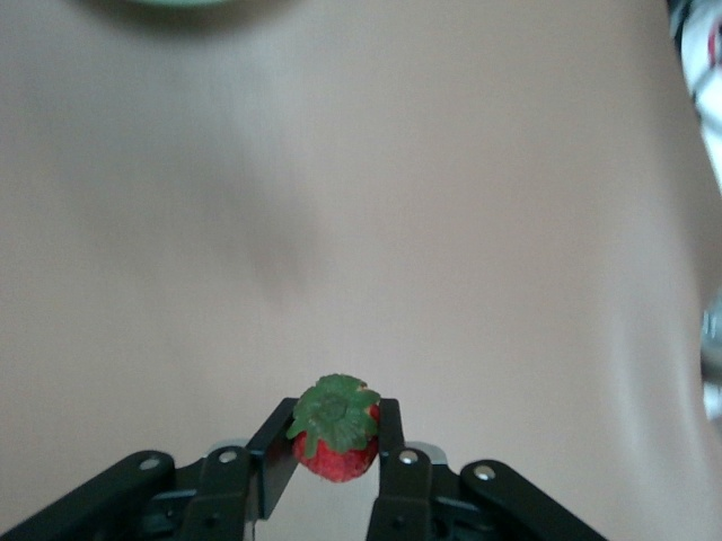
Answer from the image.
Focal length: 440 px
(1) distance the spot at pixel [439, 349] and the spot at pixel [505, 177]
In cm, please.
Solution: 12.9 cm.
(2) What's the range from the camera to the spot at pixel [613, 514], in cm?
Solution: 33.4 cm.
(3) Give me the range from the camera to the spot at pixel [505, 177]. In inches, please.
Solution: 12.0 in.
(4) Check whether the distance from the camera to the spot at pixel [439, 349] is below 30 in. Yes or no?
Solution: Yes.
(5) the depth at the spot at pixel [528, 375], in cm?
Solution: 31.5 cm.
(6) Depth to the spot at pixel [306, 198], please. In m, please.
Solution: 0.281 m.
